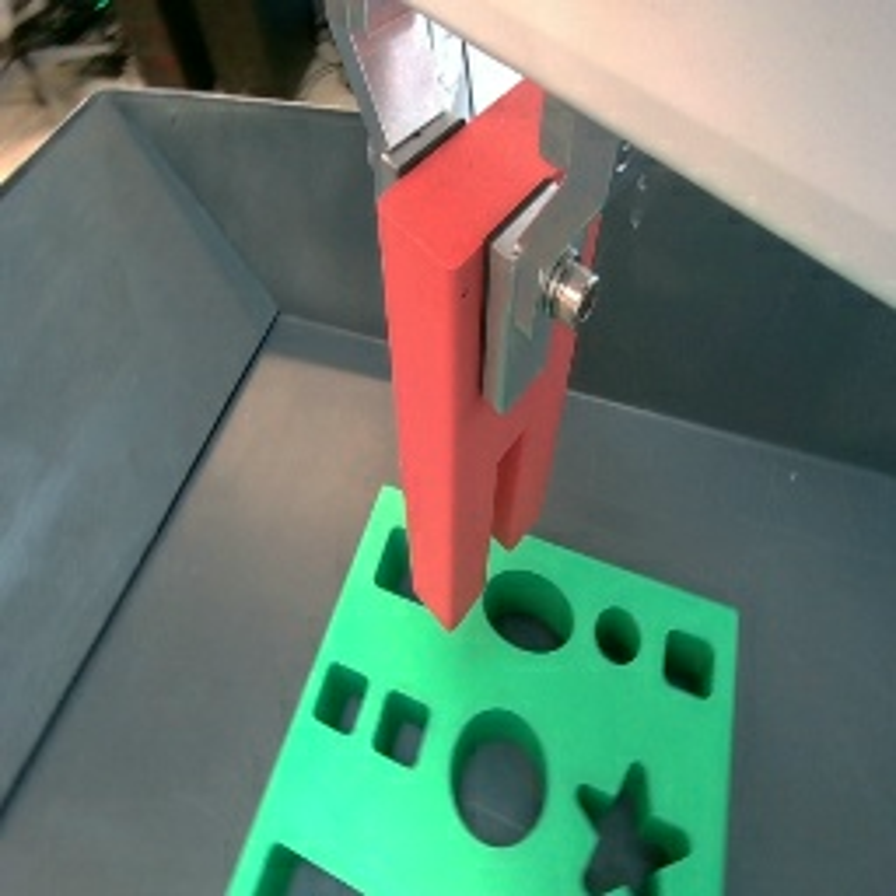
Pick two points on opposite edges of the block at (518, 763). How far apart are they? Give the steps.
Actual size ~ 23.1 cm
Edges: (304, 689), (724, 835)
Apparent size = sqrt((724 - 304)**2 + (835 - 689)**2) = 445 px
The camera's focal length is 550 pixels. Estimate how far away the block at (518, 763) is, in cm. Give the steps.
Distance = focal length * actual size / apparent size = 550 * 23.1 / 445 = 28.6 cm
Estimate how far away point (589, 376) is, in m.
0.454
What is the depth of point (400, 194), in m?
0.117
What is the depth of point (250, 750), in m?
0.360
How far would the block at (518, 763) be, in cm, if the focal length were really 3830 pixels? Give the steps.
Distance = focal length * actual size / apparent size = 3830 * 23.1 / 445 = 198.8 cm
